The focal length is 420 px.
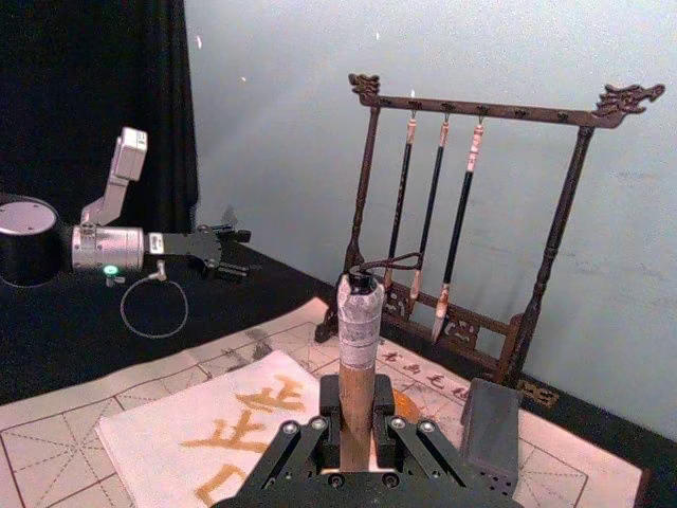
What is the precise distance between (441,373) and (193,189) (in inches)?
32.19

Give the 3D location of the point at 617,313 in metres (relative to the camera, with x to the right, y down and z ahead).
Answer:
(0.344, 0.073, 0.504)

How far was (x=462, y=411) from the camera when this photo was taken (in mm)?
492

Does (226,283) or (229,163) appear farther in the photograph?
(229,163)

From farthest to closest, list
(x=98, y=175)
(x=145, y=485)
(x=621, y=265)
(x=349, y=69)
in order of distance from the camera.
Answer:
(x=98, y=175)
(x=349, y=69)
(x=621, y=265)
(x=145, y=485)

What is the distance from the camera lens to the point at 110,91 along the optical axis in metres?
0.956

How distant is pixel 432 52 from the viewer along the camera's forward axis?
0.606 metres

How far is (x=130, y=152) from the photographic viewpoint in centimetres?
41.9

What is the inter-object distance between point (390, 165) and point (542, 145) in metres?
0.236

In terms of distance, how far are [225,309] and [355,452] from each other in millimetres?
560

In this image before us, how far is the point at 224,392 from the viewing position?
0.480m

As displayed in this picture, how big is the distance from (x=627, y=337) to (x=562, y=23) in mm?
384

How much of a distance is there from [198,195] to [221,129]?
207 millimetres

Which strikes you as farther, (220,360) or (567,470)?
(220,360)

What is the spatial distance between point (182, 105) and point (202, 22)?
0.196 m

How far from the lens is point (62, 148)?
0.919 meters

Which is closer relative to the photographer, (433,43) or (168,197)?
(433,43)

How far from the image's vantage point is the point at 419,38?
0.615 metres

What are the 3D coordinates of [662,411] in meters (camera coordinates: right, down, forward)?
(0.388, 0.186, 0.490)

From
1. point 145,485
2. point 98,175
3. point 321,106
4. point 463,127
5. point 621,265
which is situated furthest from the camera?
point 98,175

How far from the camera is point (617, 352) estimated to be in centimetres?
51.2

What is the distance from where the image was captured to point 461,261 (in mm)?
633

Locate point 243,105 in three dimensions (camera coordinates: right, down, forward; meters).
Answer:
(-0.204, -0.330, 0.918)
